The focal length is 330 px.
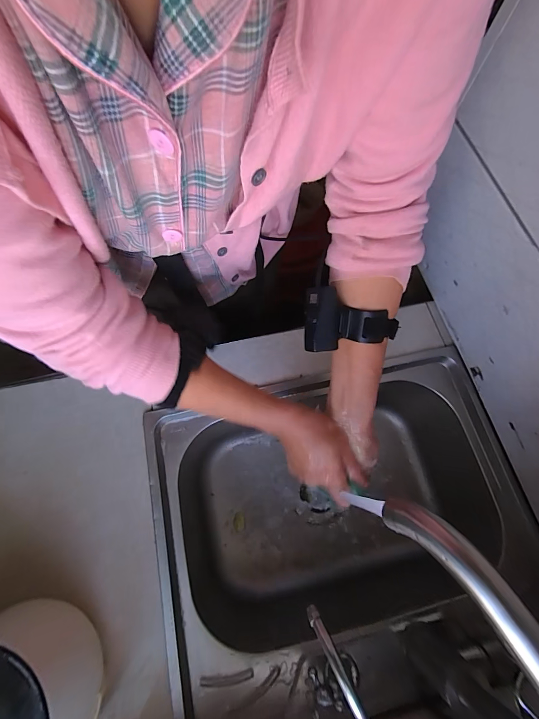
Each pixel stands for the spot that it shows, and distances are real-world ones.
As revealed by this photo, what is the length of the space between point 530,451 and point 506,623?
35.6cm

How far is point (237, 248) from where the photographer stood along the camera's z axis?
0.391 metres

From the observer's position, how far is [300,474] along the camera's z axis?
15.69 inches

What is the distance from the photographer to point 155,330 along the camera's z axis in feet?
1.038

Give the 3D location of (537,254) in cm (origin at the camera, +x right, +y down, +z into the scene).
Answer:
(30.9, -12.3, 38.6)

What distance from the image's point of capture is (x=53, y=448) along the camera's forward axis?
503 millimetres

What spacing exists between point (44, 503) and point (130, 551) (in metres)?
0.146

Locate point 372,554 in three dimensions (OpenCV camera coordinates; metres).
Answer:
(0.197, 0.373, 0.659)

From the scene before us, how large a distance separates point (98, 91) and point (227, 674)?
0.595m

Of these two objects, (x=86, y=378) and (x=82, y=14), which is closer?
(x=82, y=14)

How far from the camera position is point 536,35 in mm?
336

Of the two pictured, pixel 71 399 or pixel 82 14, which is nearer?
pixel 82 14

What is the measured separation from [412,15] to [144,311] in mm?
277

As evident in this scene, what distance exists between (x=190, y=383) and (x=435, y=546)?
234 millimetres

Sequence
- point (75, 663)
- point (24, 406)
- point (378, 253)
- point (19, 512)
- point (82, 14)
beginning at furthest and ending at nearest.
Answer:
point (24, 406) → point (19, 512) → point (75, 663) → point (378, 253) → point (82, 14)

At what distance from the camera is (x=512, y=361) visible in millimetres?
460

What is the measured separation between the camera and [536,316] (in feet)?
1.339

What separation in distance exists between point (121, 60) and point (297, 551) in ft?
2.363

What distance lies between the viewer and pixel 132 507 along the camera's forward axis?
47.1cm

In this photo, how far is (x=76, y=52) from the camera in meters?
0.109

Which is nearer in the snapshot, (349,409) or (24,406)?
(349,409)

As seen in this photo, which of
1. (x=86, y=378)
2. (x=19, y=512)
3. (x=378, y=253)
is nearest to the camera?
(x=86, y=378)

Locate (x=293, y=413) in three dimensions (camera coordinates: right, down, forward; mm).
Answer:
(27, 60, 377)
